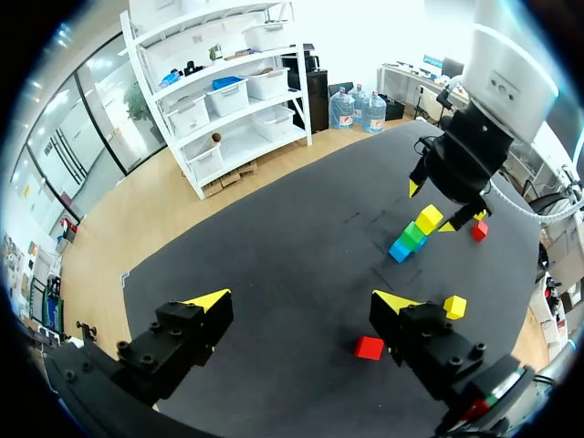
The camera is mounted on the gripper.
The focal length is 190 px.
d_depth(the spot at (161, 151), the spot at (345, 241)) ... 72.2 inches
the spot at (333, 164) depth value ... 17.8 inches
range the spot at (415, 102) to the spot at (313, 175) ... 120.5 inches
